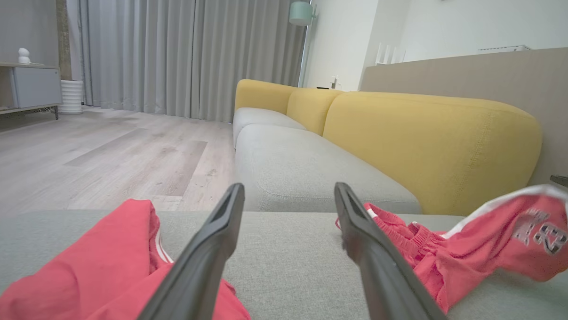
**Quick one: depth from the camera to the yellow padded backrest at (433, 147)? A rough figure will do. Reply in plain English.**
Around 76 cm.

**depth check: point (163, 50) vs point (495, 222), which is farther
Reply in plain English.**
Point (163, 50), by depth.

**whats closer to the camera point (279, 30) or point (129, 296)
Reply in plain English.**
Point (129, 296).

